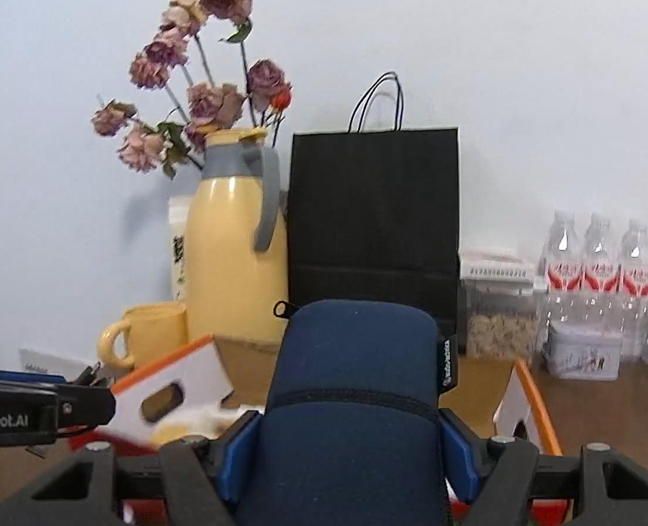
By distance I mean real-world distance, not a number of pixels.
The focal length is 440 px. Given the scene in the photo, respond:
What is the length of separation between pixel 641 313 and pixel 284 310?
21.37 inches

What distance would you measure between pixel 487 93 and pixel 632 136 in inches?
10.05

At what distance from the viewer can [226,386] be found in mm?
469

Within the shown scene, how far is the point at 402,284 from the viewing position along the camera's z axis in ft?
1.991

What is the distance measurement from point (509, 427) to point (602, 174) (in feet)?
1.579

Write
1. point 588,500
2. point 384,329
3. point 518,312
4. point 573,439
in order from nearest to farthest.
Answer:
point 588,500
point 384,329
point 573,439
point 518,312

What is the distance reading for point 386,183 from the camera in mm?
609

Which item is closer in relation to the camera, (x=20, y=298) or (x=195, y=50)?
(x=195, y=50)

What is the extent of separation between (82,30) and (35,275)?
2.238ft

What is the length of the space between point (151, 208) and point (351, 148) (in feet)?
1.574

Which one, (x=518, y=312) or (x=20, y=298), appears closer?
(x=518, y=312)

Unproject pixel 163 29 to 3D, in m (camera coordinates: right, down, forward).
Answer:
(-0.246, -0.361, 0.571)

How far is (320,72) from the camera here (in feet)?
2.389

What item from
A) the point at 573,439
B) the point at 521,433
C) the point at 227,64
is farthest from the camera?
the point at 227,64

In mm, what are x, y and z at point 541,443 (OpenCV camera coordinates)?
(141, 114, 241)

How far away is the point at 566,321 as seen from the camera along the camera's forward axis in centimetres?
57.0

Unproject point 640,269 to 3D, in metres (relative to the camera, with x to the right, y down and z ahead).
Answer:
(0.478, -0.005, 0.542)

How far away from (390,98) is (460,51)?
5.74 inches

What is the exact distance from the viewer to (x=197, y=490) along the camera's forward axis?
6.9 cm

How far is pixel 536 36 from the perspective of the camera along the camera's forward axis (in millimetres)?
601

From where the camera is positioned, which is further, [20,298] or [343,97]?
[20,298]

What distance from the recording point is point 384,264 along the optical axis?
0.616 meters

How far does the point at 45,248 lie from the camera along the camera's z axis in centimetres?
102.0
